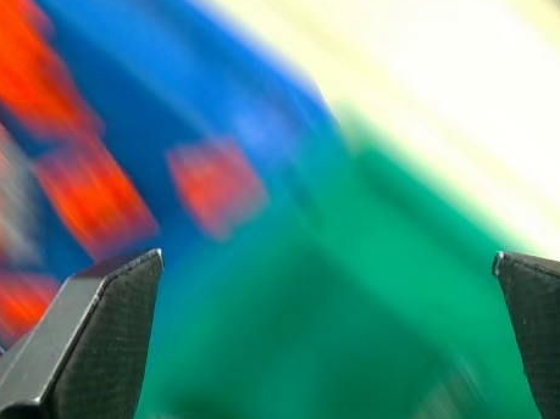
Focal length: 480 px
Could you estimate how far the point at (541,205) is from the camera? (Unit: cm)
25.5cm or so.
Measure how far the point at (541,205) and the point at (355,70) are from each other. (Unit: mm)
Approximately 121mm.
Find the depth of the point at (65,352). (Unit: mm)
About 60mm from the camera.
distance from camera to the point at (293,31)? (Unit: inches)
Looks like 10.8in.
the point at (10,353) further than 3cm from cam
yes
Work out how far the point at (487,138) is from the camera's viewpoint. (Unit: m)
0.270m from the camera.
